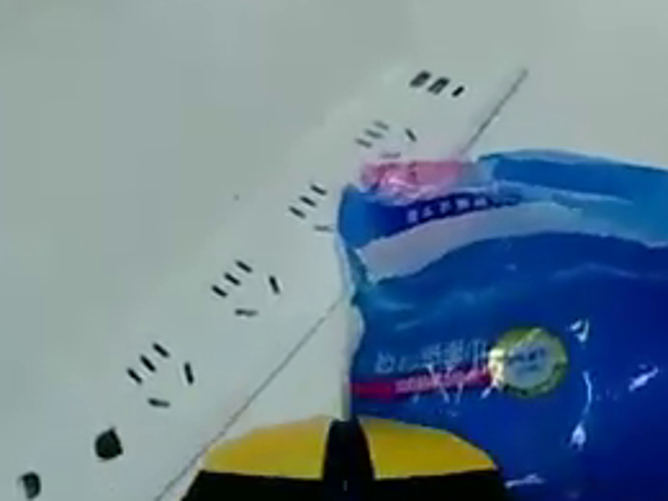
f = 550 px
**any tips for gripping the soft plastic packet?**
grip gently, don't puncture the plastic

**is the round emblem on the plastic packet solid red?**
No, the round emblem is yellowish-green with a pale centre.

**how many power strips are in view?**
just one

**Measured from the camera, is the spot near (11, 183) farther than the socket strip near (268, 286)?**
yes

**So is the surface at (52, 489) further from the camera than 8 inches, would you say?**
no

